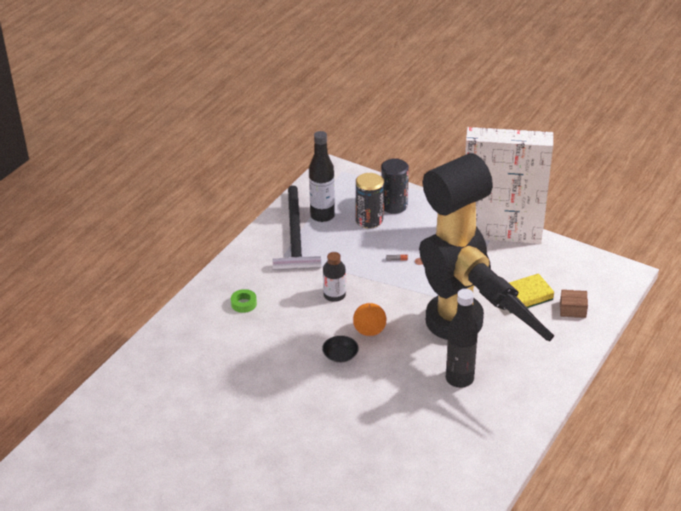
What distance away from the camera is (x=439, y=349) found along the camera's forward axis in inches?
105.19

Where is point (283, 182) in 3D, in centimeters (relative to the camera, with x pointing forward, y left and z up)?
(434.6, 19.5, 25.0)

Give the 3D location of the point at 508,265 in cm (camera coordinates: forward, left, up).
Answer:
(287.7, -38.3, -2.2)

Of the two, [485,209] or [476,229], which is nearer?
[476,229]

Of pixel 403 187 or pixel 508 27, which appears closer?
pixel 403 187

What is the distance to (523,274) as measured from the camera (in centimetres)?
285.2

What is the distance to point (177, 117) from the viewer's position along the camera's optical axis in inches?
183.47

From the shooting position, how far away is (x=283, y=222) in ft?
9.859

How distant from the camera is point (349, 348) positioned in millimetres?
2670

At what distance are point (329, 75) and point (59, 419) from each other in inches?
102.30

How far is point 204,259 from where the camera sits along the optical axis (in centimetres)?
404.0

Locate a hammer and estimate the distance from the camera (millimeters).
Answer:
(295, 239), 2915 millimeters

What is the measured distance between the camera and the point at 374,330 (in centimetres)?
266.9

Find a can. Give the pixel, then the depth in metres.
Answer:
[395, 185], 2.964 metres

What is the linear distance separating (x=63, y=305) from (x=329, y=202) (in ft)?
4.133

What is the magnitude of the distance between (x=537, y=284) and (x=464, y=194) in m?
0.417

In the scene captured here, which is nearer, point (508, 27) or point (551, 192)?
point (551, 192)

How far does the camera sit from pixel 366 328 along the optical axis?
8.746ft

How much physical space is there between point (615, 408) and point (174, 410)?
1.478 m
